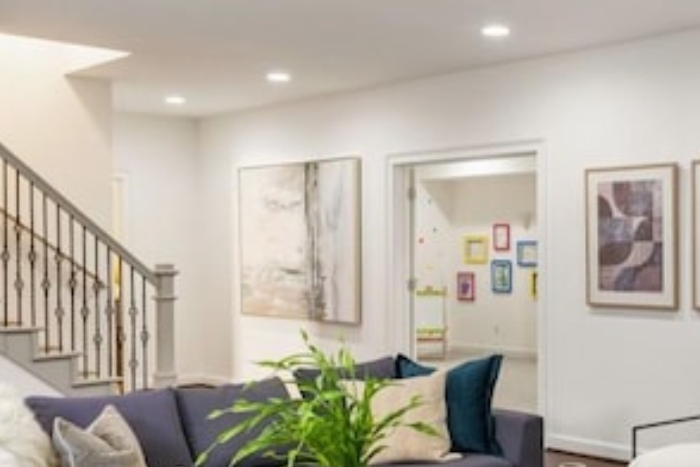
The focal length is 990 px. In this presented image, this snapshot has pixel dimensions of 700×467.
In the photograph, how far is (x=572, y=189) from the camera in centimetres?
647

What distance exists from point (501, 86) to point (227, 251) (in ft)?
12.4

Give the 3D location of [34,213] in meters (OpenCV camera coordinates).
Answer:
(-2.19, -0.13, 7.33)

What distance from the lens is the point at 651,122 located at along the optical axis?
5992 mm

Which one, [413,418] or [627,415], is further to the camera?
[627,415]

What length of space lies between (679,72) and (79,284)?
4496 millimetres

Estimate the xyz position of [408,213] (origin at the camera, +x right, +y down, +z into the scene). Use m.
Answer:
(0.47, -0.16, 7.85)

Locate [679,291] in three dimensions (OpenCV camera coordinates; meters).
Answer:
(1.99, 0.35, 5.80)

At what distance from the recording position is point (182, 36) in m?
6.35

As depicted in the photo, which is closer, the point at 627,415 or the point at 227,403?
the point at 227,403

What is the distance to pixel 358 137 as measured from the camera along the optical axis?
8227 millimetres

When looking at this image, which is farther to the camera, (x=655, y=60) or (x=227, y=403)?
(x=655, y=60)

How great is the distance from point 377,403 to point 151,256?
19.1 feet

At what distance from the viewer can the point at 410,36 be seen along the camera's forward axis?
6222 mm

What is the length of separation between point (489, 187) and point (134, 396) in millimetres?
4056

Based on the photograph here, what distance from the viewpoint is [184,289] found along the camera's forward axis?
32.9ft

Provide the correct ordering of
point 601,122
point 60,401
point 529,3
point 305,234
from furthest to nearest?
point 305,234 > point 601,122 > point 529,3 > point 60,401

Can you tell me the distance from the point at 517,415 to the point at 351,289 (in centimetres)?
377

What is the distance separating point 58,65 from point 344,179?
2.31m

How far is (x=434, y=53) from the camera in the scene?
674 cm

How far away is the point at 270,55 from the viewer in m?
6.91

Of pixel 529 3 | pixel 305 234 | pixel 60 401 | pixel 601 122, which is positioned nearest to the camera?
pixel 60 401

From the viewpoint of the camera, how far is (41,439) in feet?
11.0
